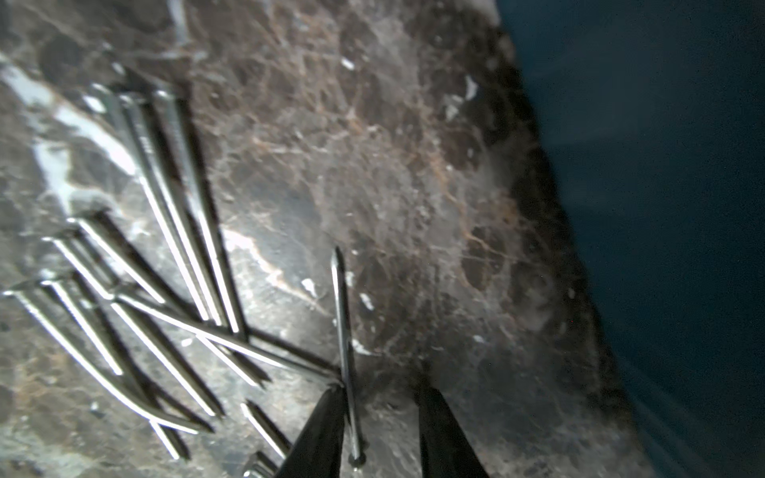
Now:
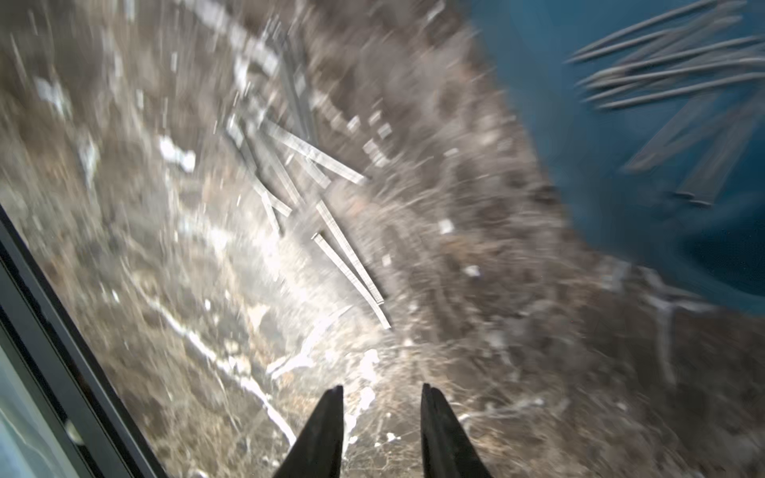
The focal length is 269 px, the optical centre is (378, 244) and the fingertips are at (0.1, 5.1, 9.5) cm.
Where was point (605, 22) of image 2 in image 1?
out of view
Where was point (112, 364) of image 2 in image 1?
out of view
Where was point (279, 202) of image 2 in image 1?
[172, 417]
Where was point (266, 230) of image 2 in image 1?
[156, 451]
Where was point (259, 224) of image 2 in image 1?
[142, 441]
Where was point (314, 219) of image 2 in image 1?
[243, 434]
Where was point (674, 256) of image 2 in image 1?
out of view
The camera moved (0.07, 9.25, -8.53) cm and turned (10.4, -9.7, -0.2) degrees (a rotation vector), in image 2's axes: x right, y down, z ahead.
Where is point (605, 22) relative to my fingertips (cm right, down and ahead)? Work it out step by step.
Match in image 1: out of view, so can't triangulate
Depth by eye ≈ 14.1 cm
Right of the camera ≈ 11.9 cm
Down from the camera ≈ -10.9 cm
From the fingertips = (right, down, depth) − fingertips = (11.9, -10.9, 14.1) − (0.1, 5.1, 9.5) = (11.8, -16.0, 4.6) cm
Is that point where the fingertips would close? no
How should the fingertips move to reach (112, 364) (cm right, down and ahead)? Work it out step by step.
Match in image 1: out of view, so can't triangulate
Depth by eye ≈ 19.4 cm
Right of the camera ≈ -19.4 cm
Down from the camera ≈ 8.1 cm
From the fingertips = (right, down, depth) − fingertips = (-19.4, 8.1, 19.4) − (0.1, 5.1, 9.5) = (-19.5, 3.0, 9.9) cm
Is that point where the fingertips would close? no
